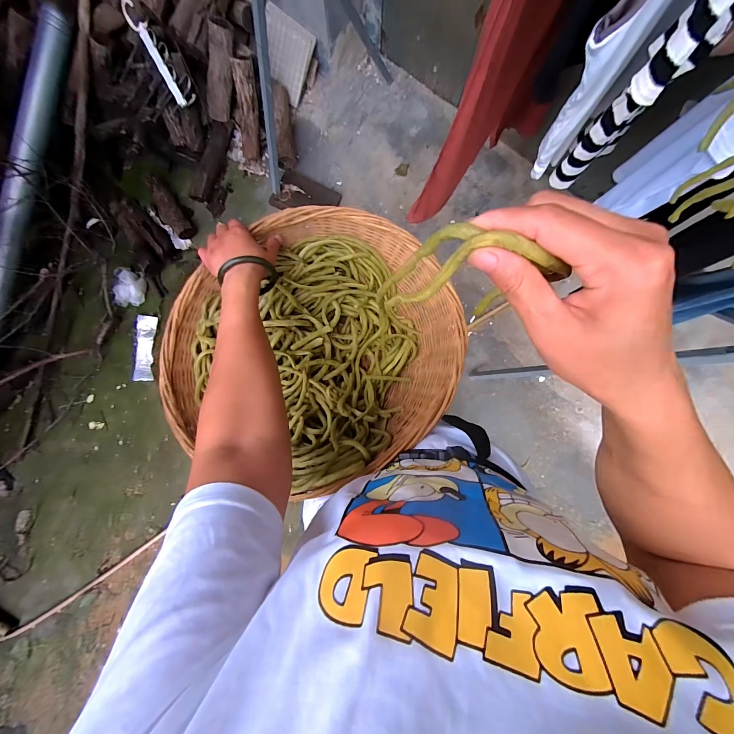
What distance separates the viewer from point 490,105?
81.9cm

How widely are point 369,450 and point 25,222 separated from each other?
206.3 cm

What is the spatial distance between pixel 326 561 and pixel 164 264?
1.78 metres

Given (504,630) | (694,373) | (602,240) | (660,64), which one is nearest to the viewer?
(602,240)

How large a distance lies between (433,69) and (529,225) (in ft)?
5.92

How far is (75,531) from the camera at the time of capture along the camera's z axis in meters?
1.54

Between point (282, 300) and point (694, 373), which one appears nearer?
point (282, 300)

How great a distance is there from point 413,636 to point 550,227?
204 millimetres

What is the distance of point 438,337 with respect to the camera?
1.639 ft

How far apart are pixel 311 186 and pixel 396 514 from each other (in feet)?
5.31

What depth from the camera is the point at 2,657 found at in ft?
5.19

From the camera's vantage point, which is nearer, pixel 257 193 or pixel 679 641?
pixel 679 641

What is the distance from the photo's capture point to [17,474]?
1543 millimetres

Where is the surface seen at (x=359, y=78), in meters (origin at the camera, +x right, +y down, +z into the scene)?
(-0.033, -1.360, 1.517)

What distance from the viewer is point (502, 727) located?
0.14 meters

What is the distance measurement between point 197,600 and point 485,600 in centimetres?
15.7

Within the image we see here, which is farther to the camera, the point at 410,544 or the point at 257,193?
the point at 257,193

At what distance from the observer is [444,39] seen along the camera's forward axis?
1315 mm

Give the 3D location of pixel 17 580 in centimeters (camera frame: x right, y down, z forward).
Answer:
(-173.8, 106.2, 159.7)

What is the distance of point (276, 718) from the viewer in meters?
0.13

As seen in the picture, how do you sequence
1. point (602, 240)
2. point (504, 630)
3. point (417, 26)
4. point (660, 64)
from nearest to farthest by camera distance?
point (602, 240) < point (504, 630) < point (660, 64) < point (417, 26)

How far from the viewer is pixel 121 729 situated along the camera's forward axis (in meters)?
0.14

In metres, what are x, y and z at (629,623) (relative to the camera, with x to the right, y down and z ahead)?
(0.127, 0.124, 0.156)
